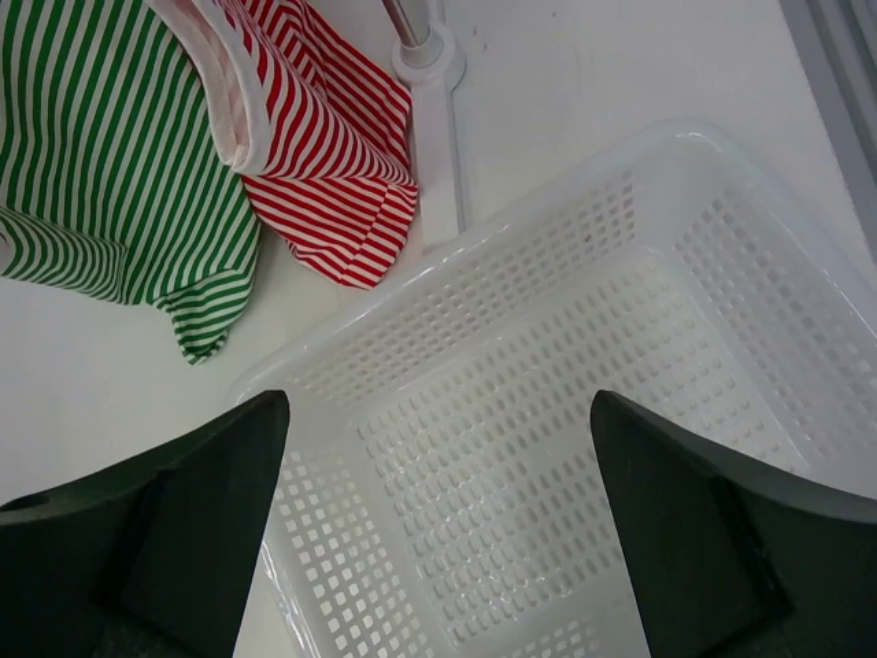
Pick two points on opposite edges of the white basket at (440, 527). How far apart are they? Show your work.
Physical span: about 35.1 cm
Opposite edges: (284, 612), (847, 264)
Span in pixels = sqrt((847 - 284)^2 + (612 - 264)^2) = 662 px
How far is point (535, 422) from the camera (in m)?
0.39
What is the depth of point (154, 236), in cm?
39.8
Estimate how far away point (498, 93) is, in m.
0.44
